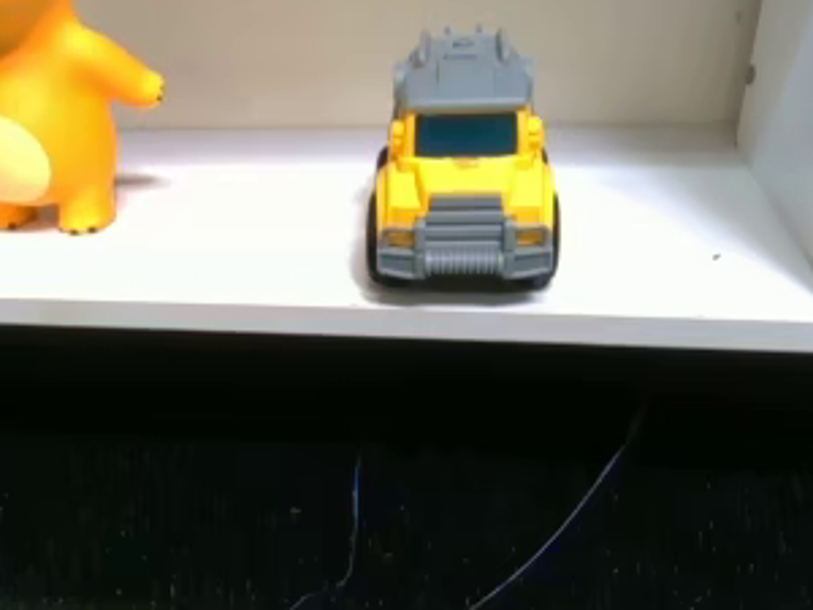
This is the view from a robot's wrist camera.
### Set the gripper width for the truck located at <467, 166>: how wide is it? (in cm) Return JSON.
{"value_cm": 5.3}

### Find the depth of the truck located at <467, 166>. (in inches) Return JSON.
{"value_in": 10.7}

